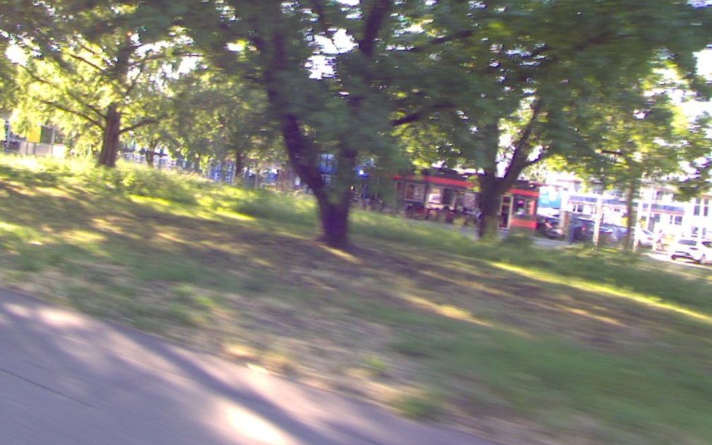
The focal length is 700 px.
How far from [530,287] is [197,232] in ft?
18.5

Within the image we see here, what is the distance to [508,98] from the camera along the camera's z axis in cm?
1036

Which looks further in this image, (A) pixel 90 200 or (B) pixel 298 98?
(A) pixel 90 200

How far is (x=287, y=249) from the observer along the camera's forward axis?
37.5ft

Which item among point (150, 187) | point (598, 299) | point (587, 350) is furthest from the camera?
point (150, 187)

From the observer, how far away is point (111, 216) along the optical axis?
13.4 meters

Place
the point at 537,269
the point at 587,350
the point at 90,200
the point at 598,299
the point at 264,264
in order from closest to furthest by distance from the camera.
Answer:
the point at 587,350, the point at 264,264, the point at 598,299, the point at 537,269, the point at 90,200

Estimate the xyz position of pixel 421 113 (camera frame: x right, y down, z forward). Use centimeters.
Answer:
(93, -155, 1062)

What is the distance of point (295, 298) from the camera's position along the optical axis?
7.37 m

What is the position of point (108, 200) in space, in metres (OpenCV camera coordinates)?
(-6.05, -0.51, 16.55)

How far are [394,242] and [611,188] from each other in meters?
5.31

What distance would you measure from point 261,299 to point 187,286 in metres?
0.81

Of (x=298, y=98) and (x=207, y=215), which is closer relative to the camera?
(x=298, y=98)

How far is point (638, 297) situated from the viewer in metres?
12.3

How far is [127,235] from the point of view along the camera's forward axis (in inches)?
422

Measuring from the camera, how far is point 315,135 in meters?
9.57

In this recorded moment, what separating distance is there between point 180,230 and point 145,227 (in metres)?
0.67

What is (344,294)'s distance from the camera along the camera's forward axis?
27.1 feet

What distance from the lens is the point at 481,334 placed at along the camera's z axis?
23.3 feet

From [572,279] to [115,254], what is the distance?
8533 mm

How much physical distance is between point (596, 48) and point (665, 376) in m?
5.51

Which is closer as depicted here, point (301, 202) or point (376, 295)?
point (376, 295)

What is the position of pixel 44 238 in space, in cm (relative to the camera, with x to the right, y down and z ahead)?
(-417, 22, 895)
